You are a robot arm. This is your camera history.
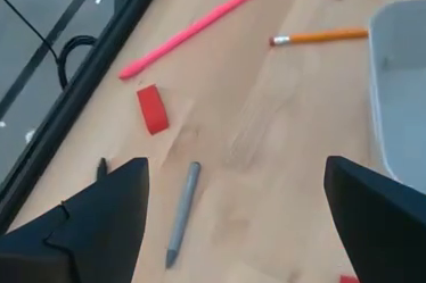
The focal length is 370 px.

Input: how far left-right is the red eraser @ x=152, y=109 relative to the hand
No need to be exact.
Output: 0.06 meters left.
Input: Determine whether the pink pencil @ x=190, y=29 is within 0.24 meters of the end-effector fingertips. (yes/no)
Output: No.
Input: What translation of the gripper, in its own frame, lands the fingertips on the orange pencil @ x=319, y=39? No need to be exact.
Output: 0.10 meters right, 0.00 meters up, 0.25 meters forward.
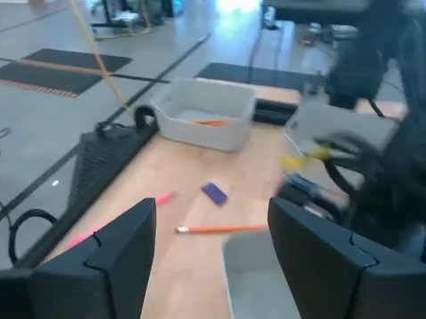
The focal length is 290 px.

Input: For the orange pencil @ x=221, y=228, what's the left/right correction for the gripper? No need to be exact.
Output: 0.04 meters right.
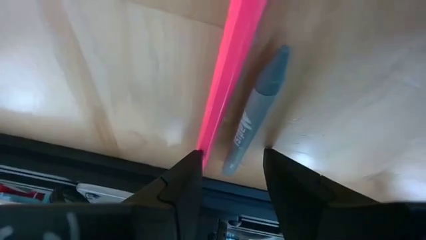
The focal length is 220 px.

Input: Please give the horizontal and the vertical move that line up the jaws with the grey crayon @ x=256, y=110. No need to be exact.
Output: 0.01 meters right, 0.03 meters up.
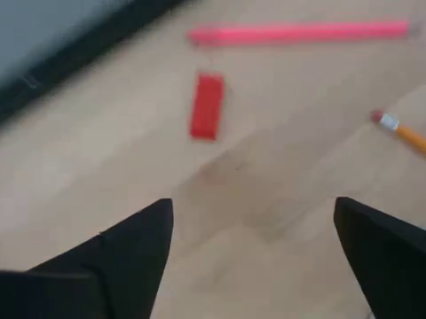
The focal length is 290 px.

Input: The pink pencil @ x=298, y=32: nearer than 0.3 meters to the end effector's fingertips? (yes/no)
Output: Yes.
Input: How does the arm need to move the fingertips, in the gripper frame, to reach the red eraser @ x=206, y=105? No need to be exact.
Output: 0.03 meters left, 0.02 meters up, 0.12 meters forward.
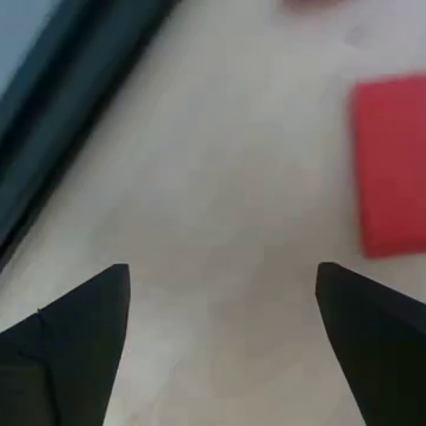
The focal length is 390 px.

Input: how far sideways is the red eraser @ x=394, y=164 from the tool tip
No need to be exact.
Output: 0.04 meters right.
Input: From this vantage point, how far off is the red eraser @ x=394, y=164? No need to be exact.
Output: ~0.10 meters.
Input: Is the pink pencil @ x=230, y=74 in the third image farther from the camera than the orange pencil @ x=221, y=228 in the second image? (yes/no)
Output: No.
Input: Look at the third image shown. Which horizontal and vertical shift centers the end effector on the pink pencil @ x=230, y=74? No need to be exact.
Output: 0.01 meters left, 0.05 meters up.
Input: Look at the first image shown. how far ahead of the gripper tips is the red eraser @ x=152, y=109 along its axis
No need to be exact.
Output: ~0.24 meters.
